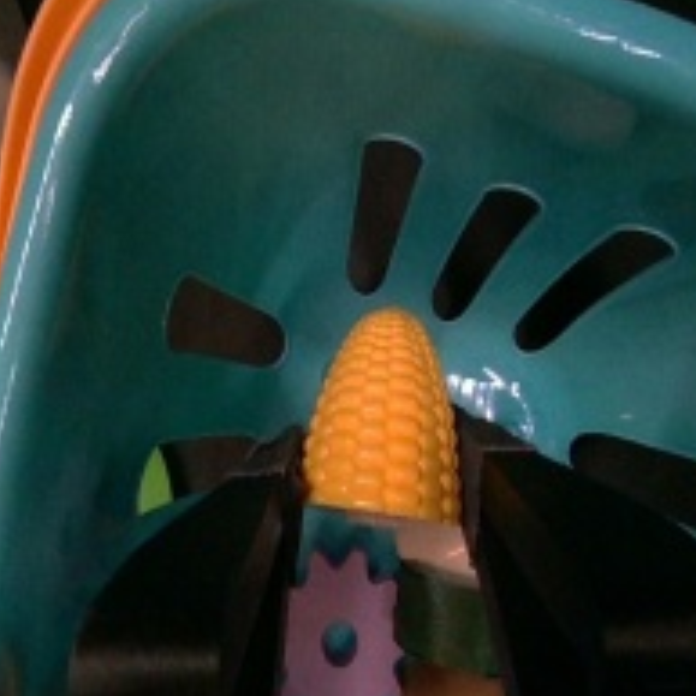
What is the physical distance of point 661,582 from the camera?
2.86 inches

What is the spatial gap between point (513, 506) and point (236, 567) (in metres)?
0.048

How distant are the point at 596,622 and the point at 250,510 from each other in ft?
0.185

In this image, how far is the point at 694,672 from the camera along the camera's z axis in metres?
0.070

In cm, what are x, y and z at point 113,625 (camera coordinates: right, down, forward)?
(-3.0, 2.7, 7.2)

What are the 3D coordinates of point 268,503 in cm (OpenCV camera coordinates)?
(-1.4, 2.1, 10.1)

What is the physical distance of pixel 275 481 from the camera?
0.110 metres

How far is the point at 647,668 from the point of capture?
69 millimetres

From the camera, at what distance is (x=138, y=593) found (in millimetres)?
77

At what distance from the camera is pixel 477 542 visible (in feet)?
0.399

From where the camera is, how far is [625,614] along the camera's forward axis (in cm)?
7.0

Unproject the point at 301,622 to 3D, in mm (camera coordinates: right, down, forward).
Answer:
(-17, 74, 200)

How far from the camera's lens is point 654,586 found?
0.072m

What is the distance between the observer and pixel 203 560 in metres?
0.084
